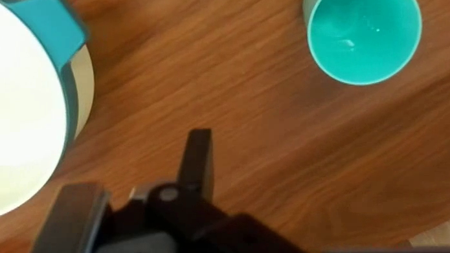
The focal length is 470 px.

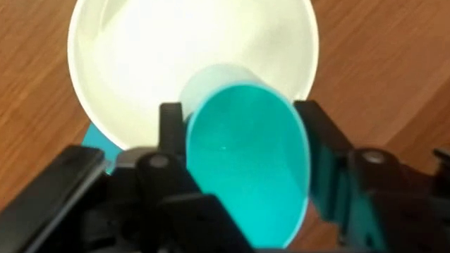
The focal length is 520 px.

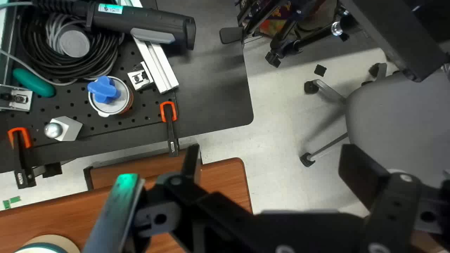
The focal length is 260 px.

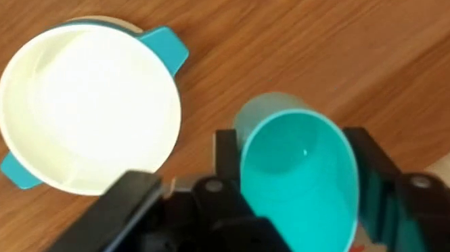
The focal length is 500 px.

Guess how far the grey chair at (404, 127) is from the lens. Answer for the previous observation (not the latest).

85.1 cm

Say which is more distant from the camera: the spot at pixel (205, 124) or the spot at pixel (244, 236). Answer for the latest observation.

the spot at pixel (205, 124)

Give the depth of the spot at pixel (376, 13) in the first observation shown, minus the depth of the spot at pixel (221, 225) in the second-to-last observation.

16.6 cm

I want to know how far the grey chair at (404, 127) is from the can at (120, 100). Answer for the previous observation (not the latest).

87.1 cm

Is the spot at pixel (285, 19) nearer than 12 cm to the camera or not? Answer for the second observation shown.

no

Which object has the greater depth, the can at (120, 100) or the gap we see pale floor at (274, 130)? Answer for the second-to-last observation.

the gap we see pale floor

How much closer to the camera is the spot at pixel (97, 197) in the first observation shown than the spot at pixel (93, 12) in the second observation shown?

15.9 cm

